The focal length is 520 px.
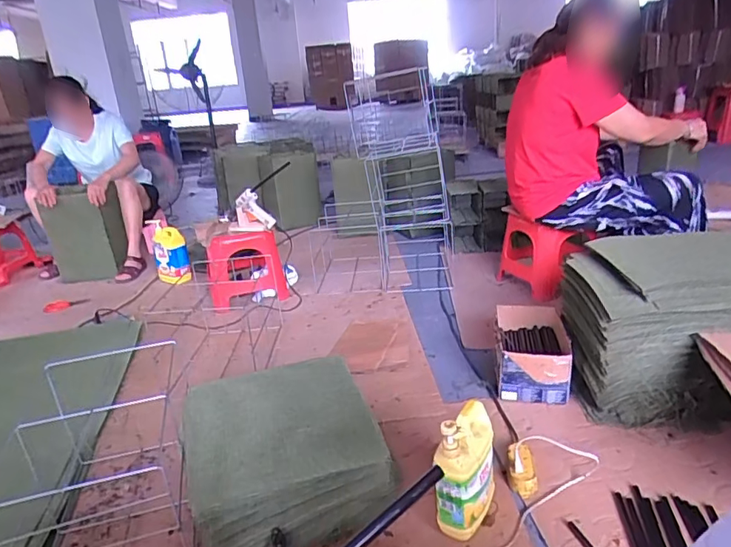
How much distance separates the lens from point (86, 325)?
1788mm

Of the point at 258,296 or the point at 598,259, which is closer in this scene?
the point at 598,259

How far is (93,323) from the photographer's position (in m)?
1.813

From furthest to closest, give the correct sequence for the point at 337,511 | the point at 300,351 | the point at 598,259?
1. the point at 300,351
2. the point at 598,259
3. the point at 337,511

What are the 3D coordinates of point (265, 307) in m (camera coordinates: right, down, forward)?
(-0.357, 0.123, 1.855)

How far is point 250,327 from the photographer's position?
5.742ft

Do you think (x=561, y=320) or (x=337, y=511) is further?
(x=561, y=320)

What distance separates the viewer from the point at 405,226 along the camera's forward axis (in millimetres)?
2306

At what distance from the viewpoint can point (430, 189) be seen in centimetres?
219.2

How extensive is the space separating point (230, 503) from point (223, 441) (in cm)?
11.2

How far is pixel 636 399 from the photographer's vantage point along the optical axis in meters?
1.155

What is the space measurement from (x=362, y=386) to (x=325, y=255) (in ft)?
3.209

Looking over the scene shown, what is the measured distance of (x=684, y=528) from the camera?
92.1 centimetres

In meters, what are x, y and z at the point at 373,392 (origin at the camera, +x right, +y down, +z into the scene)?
(0.021, 0.314, 1.368)

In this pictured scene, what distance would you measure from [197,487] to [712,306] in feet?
3.482

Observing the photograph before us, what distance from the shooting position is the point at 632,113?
1604mm

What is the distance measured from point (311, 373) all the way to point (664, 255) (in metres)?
0.847

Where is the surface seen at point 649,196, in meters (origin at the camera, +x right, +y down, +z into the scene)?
(0.832, -0.225, 1.516)

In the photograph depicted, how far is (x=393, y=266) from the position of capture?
219.9cm

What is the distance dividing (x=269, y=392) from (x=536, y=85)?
120.4 cm

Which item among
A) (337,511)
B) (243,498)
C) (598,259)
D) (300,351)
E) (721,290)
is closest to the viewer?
(243,498)

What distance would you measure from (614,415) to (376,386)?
0.581 meters

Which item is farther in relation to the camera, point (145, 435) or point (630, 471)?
point (145, 435)
